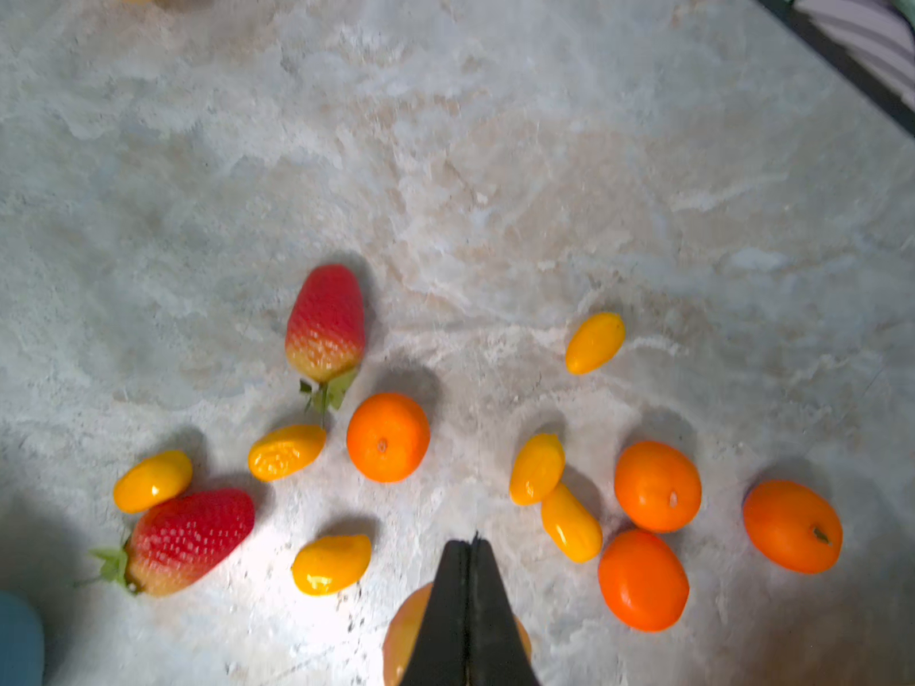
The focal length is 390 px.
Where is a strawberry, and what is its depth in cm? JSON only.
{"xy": [191, 529], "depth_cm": 18.8}
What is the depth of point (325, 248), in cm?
22.7
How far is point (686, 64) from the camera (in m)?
0.245
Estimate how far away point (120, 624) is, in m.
0.207
